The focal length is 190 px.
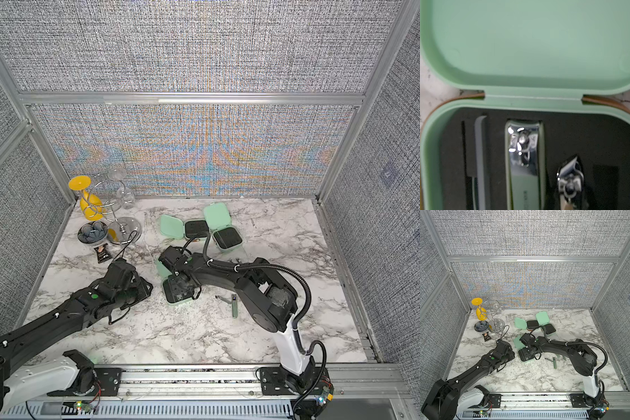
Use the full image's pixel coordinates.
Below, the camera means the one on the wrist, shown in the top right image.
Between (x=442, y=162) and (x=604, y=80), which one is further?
(x=442, y=162)

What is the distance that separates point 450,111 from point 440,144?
0.71 inches

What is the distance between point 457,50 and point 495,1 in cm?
3.0

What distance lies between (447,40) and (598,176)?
0.10 meters

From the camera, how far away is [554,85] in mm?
89

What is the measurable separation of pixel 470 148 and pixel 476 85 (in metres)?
0.03

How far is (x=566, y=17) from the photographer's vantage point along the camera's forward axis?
3.26 inches

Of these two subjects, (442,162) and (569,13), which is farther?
(442,162)

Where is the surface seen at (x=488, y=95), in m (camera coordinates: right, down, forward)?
(-0.015, -0.004, 0.093)

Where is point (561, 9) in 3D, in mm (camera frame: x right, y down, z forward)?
(17, -41, 83)

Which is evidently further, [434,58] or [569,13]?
[434,58]

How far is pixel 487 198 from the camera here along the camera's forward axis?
10.5 cm

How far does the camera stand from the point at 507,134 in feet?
0.31

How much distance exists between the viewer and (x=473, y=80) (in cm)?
10.2

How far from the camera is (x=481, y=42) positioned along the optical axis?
0.10 metres

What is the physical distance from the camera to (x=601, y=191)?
0.283 feet

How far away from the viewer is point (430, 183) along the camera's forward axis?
10.8 cm

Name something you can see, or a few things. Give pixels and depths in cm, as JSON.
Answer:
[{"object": "small clipper", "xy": [570, 184], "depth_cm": 8.9}, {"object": "file", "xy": [480, 178], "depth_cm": 10.3}, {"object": "large clipper", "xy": [524, 193], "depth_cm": 9.7}]
